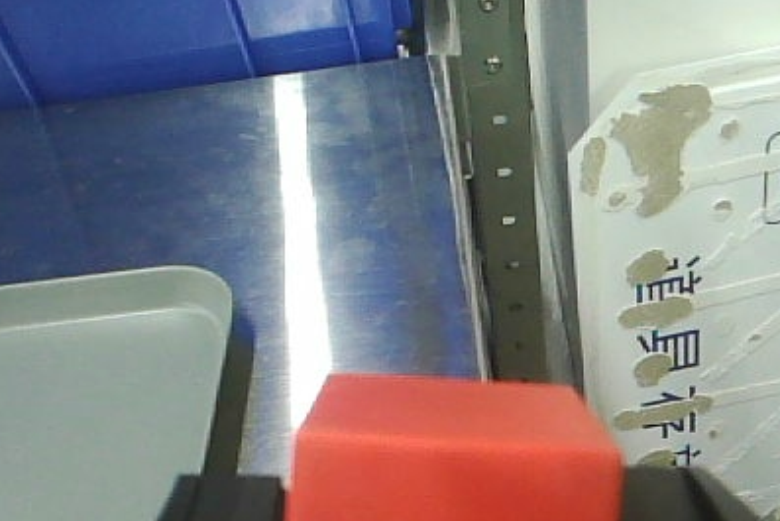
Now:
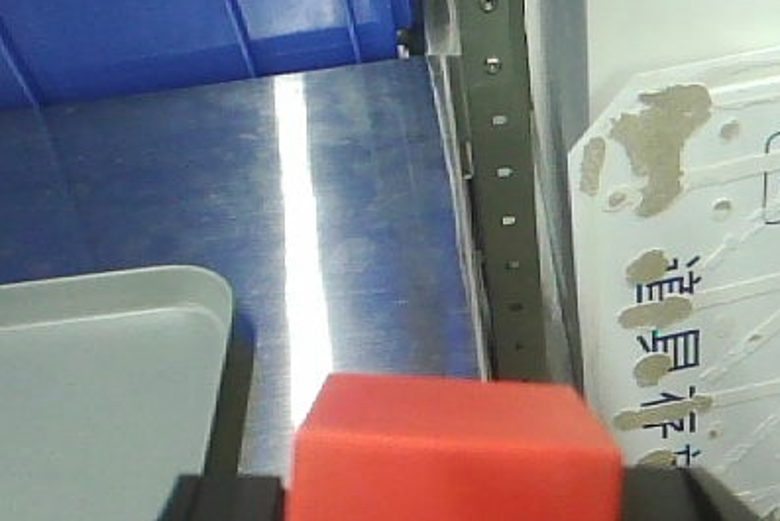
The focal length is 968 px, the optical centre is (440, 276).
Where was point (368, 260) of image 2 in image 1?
[368, 261]
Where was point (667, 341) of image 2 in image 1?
[667, 341]
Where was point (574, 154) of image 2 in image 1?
[574, 154]
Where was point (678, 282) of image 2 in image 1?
[679, 282]
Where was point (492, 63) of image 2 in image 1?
[492, 63]
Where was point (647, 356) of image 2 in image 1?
[647, 356]
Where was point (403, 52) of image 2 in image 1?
[403, 51]
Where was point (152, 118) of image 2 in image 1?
[151, 119]
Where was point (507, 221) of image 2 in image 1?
[507, 221]
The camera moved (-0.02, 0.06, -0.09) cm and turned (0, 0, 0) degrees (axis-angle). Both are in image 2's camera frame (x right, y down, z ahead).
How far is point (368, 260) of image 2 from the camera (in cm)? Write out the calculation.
Match in image 1: (368, 261)
Lens distortion: small
Without the rotation = (368, 261) rotated by (0, 0, 0) degrees = (368, 261)
Disparity in y = 261 − 260 = 1 px, too small to triangulate
Depth by eye ≈ 43.6 cm
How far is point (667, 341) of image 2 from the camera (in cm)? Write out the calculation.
Match in image 1: (667, 341)
Lens distortion: small
Without the rotation = (667, 341) rotated by (0, 0, 0) degrees = (667, 341)
Disparity in x = 667 − 667 = 0 px, too small to triangulate
Depth by eye ≈ 100.3 cm
